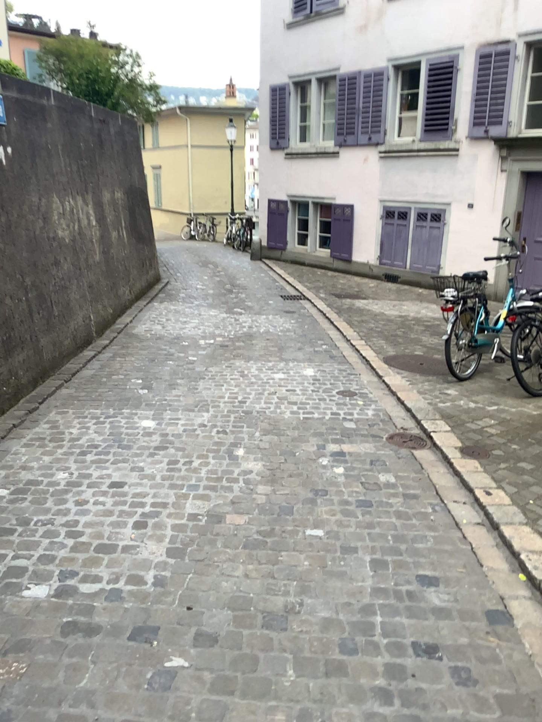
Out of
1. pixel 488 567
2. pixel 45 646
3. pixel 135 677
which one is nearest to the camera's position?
pixel 135 677

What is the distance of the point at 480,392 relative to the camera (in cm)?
487

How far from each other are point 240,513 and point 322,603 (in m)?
0.75

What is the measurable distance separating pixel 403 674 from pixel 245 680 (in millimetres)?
530

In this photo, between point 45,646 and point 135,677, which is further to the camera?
point 45,646

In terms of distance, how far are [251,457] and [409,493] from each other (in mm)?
962

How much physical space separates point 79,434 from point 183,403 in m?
0.85

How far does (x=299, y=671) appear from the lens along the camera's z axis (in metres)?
1.97

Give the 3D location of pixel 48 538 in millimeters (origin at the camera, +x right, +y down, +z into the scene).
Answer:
(-995, 833, 2660)

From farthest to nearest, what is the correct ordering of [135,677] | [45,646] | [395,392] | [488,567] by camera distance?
[395,392] > [488,567] > [45,646] > [135,677]

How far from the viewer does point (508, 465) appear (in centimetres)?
352

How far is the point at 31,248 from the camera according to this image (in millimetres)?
4754

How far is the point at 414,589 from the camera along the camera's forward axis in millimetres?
2439

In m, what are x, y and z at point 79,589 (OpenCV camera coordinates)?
(-0.75, 0.93, 2.32)

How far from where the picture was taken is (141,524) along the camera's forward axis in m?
2.81

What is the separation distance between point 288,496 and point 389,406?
5.58 ft

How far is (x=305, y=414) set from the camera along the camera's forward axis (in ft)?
14.3

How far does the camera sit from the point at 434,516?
3.04m

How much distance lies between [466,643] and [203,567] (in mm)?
1067

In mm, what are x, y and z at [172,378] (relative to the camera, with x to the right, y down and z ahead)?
(-810, 206, 4922)

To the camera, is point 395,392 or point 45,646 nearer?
point 45,646

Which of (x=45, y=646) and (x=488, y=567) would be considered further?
(x=488, y=567)

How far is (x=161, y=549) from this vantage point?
8.58 feet
